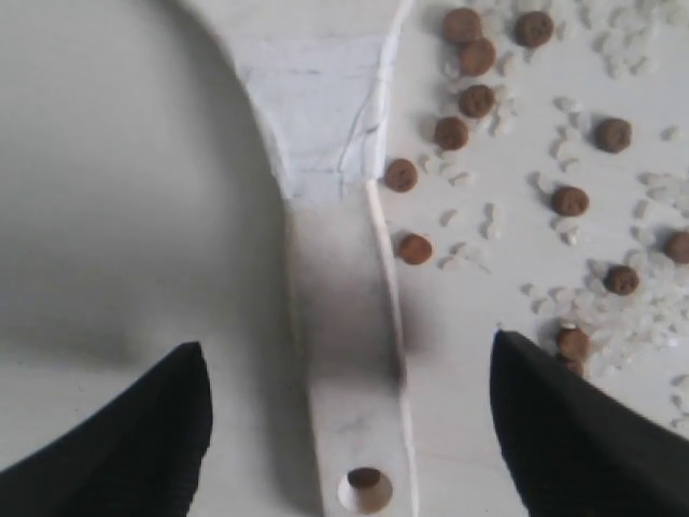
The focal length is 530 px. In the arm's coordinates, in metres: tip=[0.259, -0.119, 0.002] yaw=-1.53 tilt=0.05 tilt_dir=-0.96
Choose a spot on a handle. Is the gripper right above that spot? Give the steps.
Handle: pixel (343, 291)
Where the gripper would land: (348, 366)
Error right in the picture ≈ -0.001 m
Error up in the picture ≈ 0.019 m
Picture right, in the arm's axes = (cos(yaw), sin(yaw)) = (cos(-1.53), sin(-1.53)) = (0.041, -0.999)
Picture up, in the arm's axes = (-sin(yaw), cos(yaw)) = (0.999, 0.041)
Move = error right × picture right + error up × picture up = -0.001 × (0.041, -0.999) + 0.019 × (0.999, 0.041) = (0.019, 0.002) m
Goal = tip + move = (0.259, -0.119) + (0.019, 0.002) = (0.278, -0.117) m
Distance to move = √(0.019² + 0.002²) = 0.019 m
Lined up (within 0.02 m)? 0.019 < 0.02, so yes
